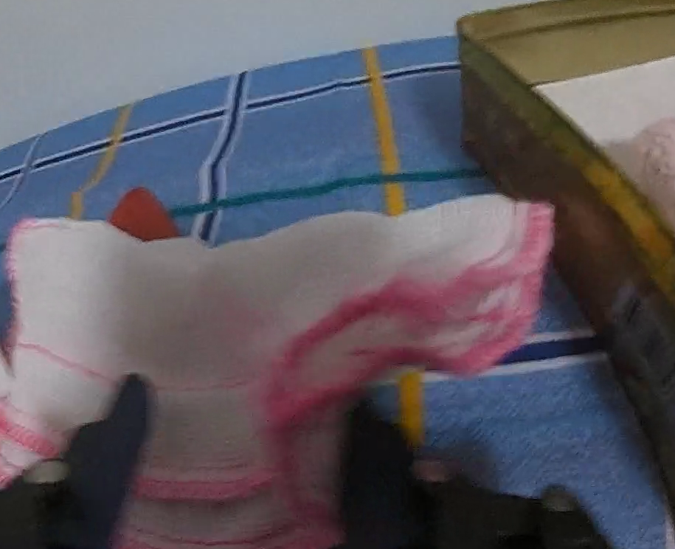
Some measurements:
Input: As seen in the photo, which lies farther from the camera: point <247, 464> or point <247, 116>?
Output: point <247, 116>
Input: Depth check: which is nearer the camera, point <71, 486> or point <375, 343>?
Output: point <71, 486>
Input: For this image, determine the depth of point <290, 206>. Use mm.
Output: about 198 millimeters
